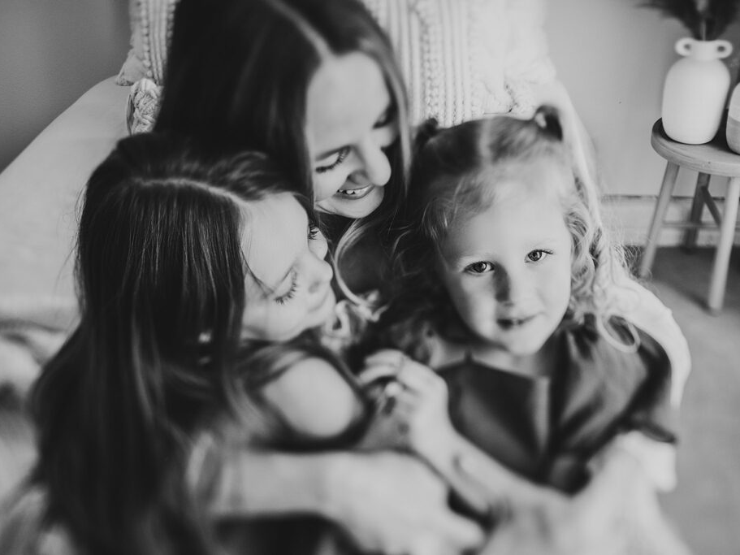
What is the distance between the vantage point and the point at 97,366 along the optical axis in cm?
66

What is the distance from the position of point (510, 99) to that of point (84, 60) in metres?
0.70

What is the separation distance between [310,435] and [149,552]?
17cm

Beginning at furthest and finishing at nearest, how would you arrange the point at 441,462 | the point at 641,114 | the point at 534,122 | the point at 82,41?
the point at 82,41 → the point at 641,114 → the point at 534,122 → the point at 441,462

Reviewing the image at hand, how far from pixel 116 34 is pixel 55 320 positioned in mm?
541

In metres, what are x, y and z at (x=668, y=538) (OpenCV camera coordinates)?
(0.27, 0.23, 0.59)

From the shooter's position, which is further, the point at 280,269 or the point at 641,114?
the point at 641,114

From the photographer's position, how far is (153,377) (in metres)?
0.65

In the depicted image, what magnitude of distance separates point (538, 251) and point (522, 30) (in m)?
0.29

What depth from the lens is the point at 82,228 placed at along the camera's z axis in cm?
74

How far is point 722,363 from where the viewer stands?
750 mm

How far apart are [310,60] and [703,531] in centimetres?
58

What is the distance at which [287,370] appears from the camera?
66 cm

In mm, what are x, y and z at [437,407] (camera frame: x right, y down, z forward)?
(66, 127, 657)

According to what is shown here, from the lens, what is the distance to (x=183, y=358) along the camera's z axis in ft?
2.20

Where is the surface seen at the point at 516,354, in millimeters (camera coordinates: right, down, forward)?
(155, 82, 712)

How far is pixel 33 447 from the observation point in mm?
648

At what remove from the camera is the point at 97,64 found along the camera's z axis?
1094mm

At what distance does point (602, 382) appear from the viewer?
685 millimetres

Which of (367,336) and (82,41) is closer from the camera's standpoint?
(367,336)

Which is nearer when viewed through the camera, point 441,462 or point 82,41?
point 441,462

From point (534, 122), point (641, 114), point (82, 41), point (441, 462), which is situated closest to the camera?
point (441, 462)

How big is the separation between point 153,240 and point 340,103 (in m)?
0.23
